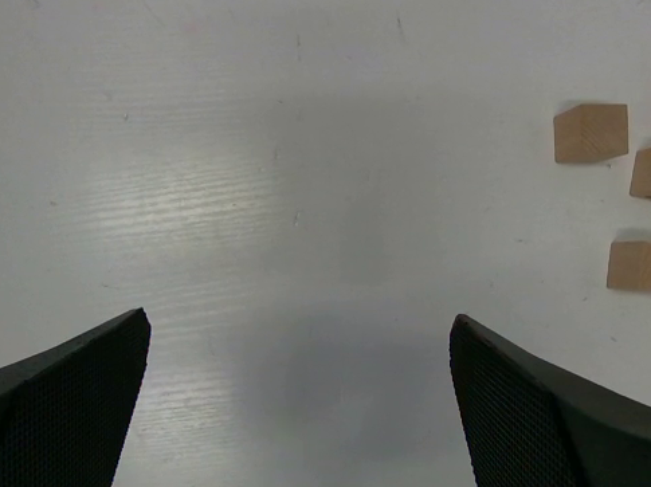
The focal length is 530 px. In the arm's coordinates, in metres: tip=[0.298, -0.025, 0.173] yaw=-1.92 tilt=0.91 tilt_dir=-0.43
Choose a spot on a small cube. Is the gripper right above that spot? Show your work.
Small cube: pixel (642, 266)
Spot straight below the gripper: (279, 295)
Error right in the image ≈ 0.217 m
Error up in the image ≈ 0.020 m
Image right, in the arm's axes = (cos(yaw), sin(yaw)) = (cos(-1.92), sin(-1.92)) = (-0.342, -0.940)
Image up, in the arm's axes = (-sin(yaw), cos(yaw)) = (0.940, -0.342)
Move = error right · image right + error up · image up = 0.217 · (-0.342, -0.940) + 0.020 · (0.940, -0.342) = (-0.055, -0.211) m
New position = tip + move = (0.298, -0.025) + (-0.055, -0.211) = (0.243, -0.236) m
Distance to move = √((-0.055)² + (-0.211)²) = 0.218 m
Lined up (within 0.02 m)? 0.218 ≥ 0.02, so no
